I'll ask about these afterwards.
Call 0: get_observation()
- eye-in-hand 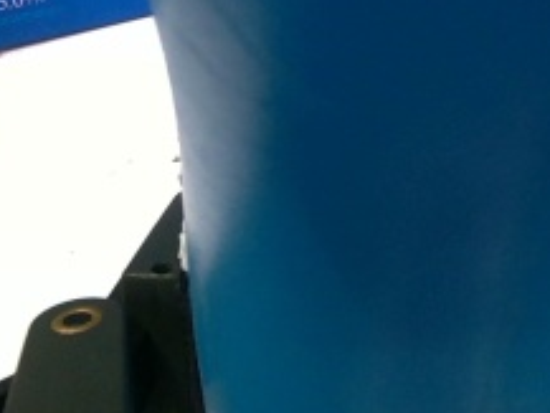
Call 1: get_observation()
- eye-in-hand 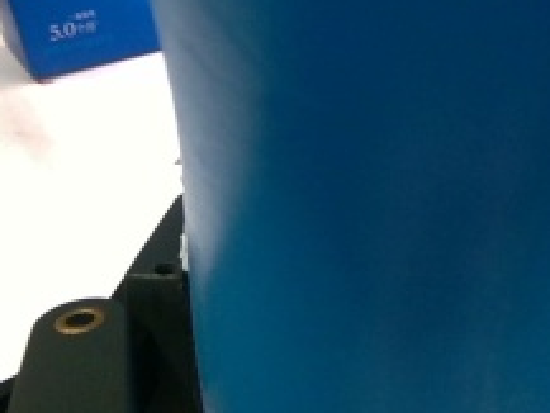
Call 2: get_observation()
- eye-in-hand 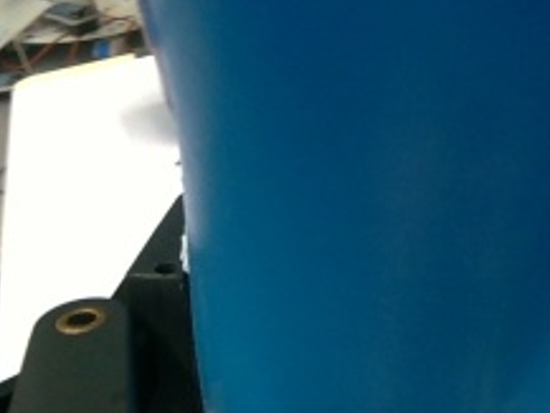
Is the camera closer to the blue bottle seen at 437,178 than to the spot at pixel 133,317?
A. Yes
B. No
A. Yes

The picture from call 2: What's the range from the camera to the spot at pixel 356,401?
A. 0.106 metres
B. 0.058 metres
B. 0.058 metres

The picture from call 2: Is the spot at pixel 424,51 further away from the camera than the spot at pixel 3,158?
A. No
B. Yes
A. No

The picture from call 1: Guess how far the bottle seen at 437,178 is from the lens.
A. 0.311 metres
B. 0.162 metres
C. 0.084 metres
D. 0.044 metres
D. 0.044 metres

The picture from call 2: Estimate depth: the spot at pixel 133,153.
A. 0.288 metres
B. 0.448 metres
B. 0.448 metres

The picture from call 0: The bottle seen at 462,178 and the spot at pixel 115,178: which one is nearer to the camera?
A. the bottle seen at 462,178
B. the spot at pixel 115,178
A. the bottle seen at 462,178

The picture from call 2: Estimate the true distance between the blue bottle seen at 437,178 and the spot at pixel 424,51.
0.011 metres.

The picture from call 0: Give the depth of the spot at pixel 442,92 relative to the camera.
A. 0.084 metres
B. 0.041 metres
B. 0.041 metres

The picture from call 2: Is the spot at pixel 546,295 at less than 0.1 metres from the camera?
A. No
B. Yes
B. Yes

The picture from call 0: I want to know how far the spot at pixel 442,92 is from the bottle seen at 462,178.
0.008 metres.

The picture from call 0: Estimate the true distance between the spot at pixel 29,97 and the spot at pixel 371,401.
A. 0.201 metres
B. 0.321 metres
B. 0.321 metres

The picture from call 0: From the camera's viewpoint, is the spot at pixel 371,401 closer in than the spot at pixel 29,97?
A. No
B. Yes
B. Yes

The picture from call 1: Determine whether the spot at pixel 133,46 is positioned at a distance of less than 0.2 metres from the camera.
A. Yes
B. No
B. No

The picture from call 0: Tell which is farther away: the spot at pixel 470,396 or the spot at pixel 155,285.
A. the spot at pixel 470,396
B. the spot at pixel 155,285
B. the spot at pixel 155,285

